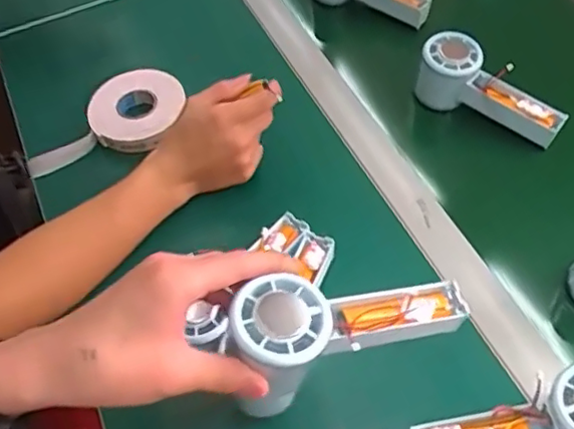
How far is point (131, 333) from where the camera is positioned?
0.32m

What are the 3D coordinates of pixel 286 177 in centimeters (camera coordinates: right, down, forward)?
(-0.1, -4.1, 67.8)

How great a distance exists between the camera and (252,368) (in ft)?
1.10

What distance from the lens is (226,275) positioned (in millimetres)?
337

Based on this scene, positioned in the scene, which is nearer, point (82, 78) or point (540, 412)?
point (540, 412)

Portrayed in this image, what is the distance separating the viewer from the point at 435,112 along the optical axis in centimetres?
63.8

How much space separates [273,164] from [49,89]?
0.46 metres

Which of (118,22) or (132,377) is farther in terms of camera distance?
(118,22)

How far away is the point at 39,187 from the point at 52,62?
333 millimetres

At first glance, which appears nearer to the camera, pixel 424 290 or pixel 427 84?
pixel 424 290

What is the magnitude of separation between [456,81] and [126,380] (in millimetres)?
433

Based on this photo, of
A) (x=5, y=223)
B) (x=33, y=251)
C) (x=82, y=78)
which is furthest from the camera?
(x=82, y=78)

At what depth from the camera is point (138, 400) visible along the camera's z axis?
321 millimetres

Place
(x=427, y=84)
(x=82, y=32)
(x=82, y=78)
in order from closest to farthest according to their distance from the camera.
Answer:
(x=427, y=84), (x=82, y=32), (x=82, y=78)

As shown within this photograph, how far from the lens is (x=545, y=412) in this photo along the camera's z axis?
41.0 centimetres

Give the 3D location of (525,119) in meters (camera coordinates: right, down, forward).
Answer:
(0.225, -0.089, 0.571)

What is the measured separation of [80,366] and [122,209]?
231 millimetres

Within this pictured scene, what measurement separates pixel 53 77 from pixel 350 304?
2.356ft

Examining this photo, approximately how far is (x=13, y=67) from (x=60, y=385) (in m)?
0.74

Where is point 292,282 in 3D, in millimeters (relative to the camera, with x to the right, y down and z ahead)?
(3, 40, 353)

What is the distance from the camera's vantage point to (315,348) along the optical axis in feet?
1.10

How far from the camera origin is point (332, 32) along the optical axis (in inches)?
30.63

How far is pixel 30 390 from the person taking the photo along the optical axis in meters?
0.32
